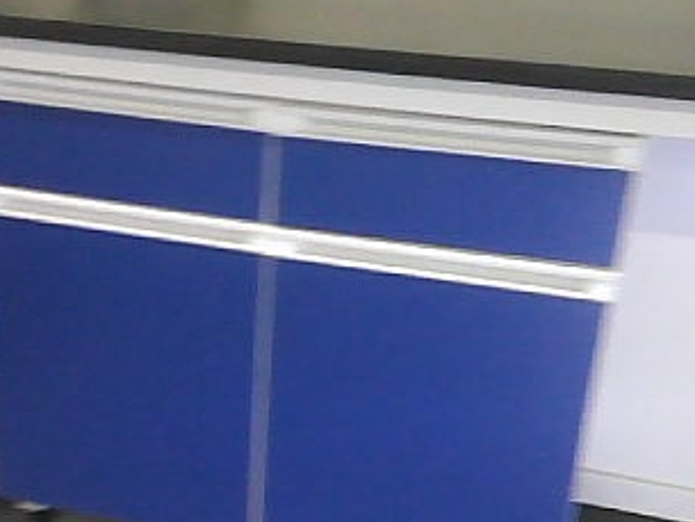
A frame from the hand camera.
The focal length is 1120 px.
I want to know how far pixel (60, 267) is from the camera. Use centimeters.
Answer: 142.1 centimeters
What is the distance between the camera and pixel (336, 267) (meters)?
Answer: 1.310 meters
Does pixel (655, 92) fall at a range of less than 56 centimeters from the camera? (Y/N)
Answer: N
